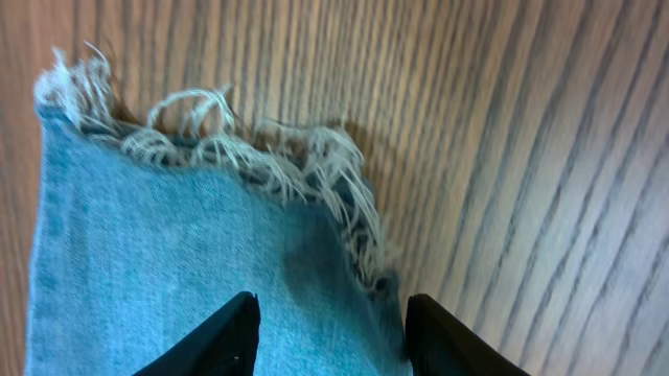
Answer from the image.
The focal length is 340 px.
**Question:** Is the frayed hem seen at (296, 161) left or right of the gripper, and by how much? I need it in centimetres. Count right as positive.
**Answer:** -1.2

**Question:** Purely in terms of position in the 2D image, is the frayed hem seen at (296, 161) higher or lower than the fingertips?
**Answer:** higher

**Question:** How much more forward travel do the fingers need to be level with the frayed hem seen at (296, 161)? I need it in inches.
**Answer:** 1.4

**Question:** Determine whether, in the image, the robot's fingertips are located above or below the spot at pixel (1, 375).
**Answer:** above

